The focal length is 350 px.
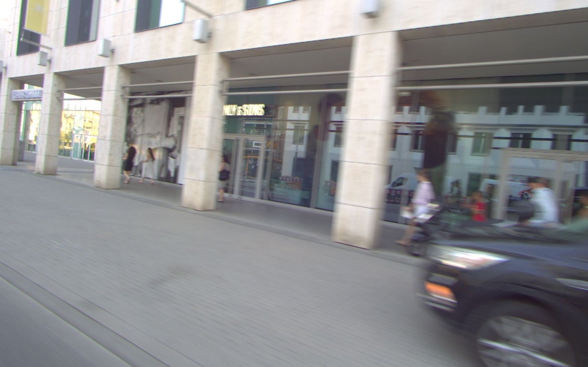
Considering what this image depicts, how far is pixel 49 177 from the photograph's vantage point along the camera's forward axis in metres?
15.1

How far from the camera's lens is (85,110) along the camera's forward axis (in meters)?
34.0

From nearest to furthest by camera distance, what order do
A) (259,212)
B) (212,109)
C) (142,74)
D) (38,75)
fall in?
1. (212,109)
2. (259,212)
3. (142,74)
4. (38,75)

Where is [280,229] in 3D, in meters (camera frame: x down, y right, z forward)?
(1.04, -0.30, 8.37)

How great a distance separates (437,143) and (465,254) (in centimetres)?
1003

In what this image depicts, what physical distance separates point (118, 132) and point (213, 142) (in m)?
4.96

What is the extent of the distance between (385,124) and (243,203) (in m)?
7.18

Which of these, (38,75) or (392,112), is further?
(38,75)

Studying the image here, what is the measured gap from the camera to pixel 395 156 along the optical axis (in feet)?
104

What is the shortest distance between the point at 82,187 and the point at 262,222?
25.6ft

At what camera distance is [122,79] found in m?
12.7

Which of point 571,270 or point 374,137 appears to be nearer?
point 571,270

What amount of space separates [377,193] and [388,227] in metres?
3.52

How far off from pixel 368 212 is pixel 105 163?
32.8ft

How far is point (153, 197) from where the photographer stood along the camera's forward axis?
1186 centimetres

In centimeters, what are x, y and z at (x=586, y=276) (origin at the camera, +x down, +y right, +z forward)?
(63, 205, 239)

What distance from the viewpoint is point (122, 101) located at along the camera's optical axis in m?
12.8

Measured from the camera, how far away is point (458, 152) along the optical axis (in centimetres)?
2865

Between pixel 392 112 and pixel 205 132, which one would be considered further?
pixel 205 132

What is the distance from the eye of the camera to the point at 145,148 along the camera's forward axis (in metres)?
17.0

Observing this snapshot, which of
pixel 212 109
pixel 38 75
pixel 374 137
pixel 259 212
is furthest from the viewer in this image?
pixel 38 75

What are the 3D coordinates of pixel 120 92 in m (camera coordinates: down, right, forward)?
(-3.11, -6.12, 12.71)

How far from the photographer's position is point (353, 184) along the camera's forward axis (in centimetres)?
727
